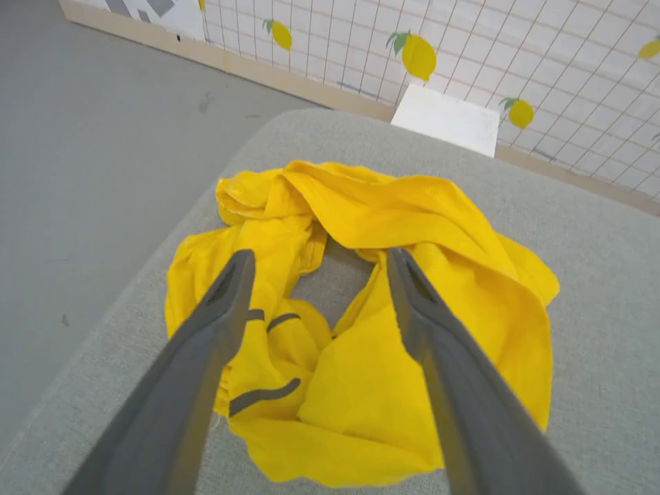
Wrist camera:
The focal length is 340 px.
Operator: Estimate the true distance between the garment @ [419, 221] and the spot at [144, 66]. [centimetres]
Robot: Around 111.6 centimeters
Operator: Using depth, how far is the spot at [96, 84] from the spot at [134, 40], in centimetres?
Robot: Around 21.5 centimeters
Operator: Looking at this photo, is the spot at [134, 40] farther from the camera than the garment @ [419, 221]? True or false?
Robot: True
Operator: Let me know the depth of the spot at [410, 282]. [centimetres]
Robot: Around 10.3 centimeters
Operator: Estimate the distance from the camera to the spot at [144, 66]. [centimetres]
Robot: Around 96.3 centimeters
Operator: Would you say the spot at [45, 328] lies more than 28 centimeters from where the camera is? True or false?
Robot: True
Operator: Find the distance between the spot at [96, 84] and the camera. [centimetres]
Robot: Around 89.7 centimeters
